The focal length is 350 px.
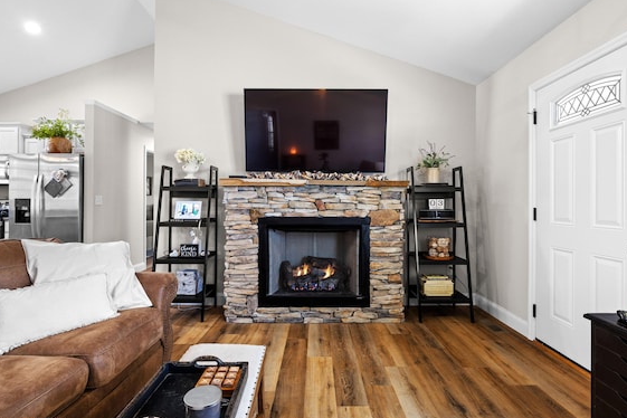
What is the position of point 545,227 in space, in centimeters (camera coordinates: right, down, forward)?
(184, 15, 274)

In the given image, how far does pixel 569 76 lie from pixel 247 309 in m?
3.20

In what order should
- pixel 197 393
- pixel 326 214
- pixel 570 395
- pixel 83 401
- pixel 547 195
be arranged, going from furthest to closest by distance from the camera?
pixel 326 214 > pixel 547 195 > pixel 570 395 > pixel 83 401 > pixel 197 393

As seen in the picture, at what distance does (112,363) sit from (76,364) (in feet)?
0.55

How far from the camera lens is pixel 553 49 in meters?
2.60

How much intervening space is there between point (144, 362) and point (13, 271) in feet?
2.70

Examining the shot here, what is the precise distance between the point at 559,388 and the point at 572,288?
0.72 metres

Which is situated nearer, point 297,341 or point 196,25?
point 297,341

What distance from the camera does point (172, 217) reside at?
373 centimetres

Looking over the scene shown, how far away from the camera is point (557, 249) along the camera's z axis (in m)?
2.62

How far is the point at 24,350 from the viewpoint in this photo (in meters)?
1.55

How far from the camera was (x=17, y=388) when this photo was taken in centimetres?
121

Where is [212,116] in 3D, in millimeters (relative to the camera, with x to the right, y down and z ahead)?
(-1071, -983, 3757)

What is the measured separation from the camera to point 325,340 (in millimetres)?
2881

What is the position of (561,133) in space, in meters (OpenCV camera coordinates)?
(1.83, -0.56, 2.56)

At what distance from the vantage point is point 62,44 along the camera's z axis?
4754 mm

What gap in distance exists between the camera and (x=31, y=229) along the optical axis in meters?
4.28

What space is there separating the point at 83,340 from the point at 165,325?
644 millimetres

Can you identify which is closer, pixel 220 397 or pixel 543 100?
pixel 220 397

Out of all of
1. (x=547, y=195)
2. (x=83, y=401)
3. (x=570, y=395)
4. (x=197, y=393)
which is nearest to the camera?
(x=197, y=393)

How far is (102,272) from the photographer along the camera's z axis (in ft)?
6.80

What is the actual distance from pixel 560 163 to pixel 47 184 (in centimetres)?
528

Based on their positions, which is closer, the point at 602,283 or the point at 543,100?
the point at 602,283
